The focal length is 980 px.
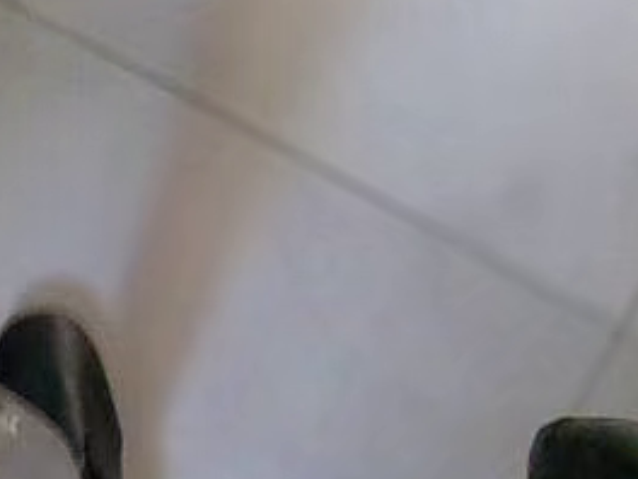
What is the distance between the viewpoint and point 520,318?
664mm

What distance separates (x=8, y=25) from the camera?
635 millimetres

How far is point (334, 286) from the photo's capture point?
649 mm

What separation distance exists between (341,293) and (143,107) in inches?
6.88

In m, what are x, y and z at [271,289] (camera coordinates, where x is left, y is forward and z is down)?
(0.031, 0.644, 0.032)

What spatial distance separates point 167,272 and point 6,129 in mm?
140

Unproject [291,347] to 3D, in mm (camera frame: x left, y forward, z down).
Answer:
(19, 644, 70)

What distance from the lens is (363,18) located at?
669 millimetres

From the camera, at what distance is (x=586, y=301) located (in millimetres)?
670

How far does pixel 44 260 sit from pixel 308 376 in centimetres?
18.8

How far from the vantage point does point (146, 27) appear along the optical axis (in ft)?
2.12

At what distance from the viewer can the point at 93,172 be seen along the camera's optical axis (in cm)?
63.4

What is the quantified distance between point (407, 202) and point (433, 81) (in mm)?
80

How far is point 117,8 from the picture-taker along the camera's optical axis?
0.65m

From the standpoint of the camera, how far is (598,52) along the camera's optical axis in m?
0.69

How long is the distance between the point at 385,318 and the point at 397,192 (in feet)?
0.27

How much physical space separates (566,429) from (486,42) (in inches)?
23.62

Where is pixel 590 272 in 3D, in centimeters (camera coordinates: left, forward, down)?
(-17.0, 67.1, 2.3)
